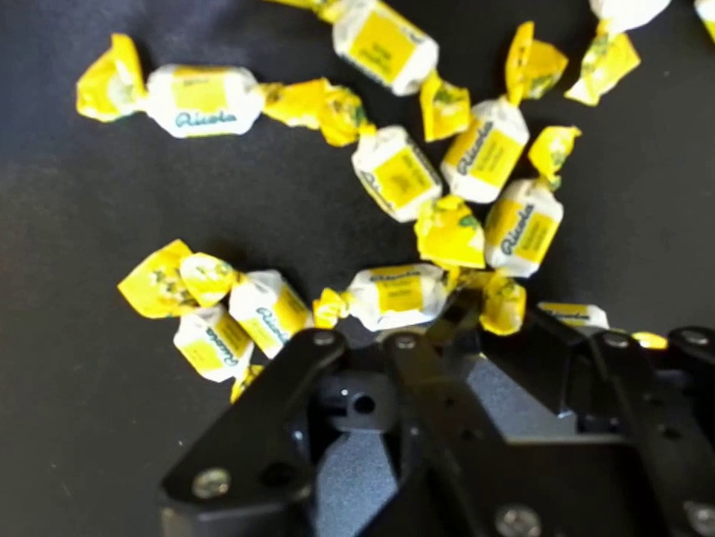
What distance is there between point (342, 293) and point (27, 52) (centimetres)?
In the real scene, point (342, 293) and point (27, 52) are separated by 10.0 cm, point to point.

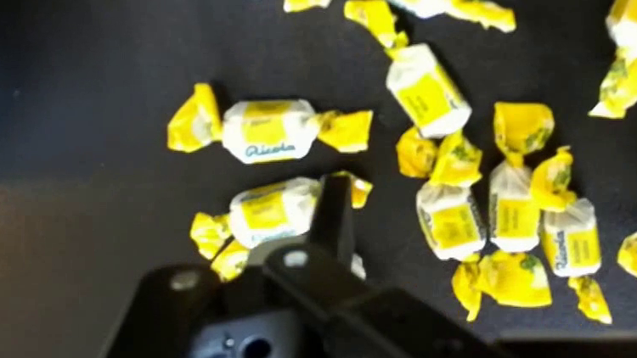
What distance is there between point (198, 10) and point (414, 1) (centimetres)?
In the real scene, point (198, 10) and point (414, 1) are separated by 6.2 cm, point to point.

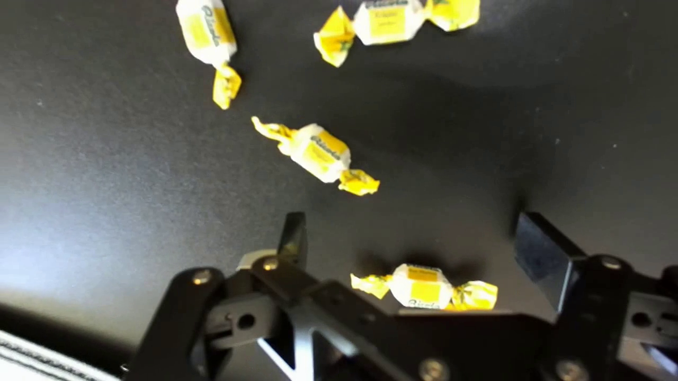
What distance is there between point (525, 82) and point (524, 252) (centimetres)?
In the real scene, point (525, 82) and point (524, 252) are separated by 6.5 cm, point to point.

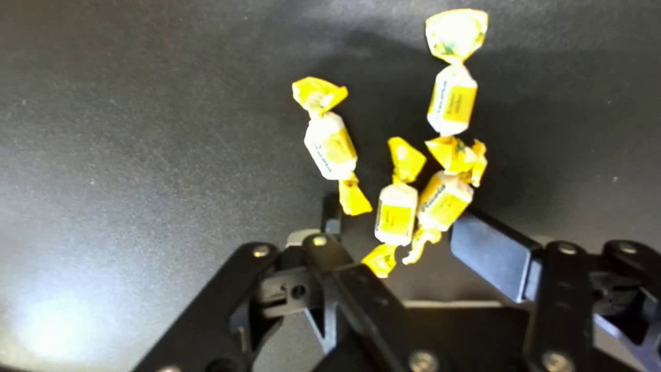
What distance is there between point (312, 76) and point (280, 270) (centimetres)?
In the real scene, point (312, 76) and point (280, 270) are separated by 7.8 cm, point to point.

